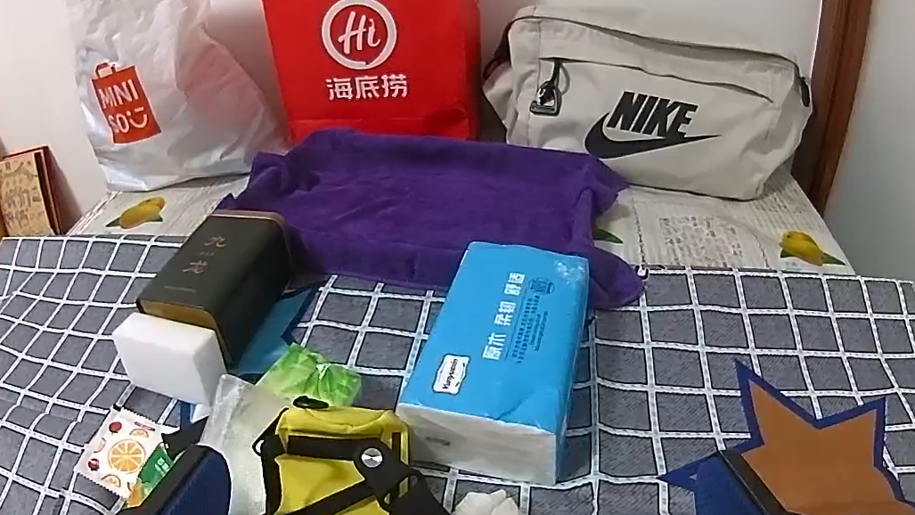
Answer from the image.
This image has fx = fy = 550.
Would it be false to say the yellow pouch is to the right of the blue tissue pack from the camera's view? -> yes
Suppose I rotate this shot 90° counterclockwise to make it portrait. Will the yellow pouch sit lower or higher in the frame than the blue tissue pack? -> lower
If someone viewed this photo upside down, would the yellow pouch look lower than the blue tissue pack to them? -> no
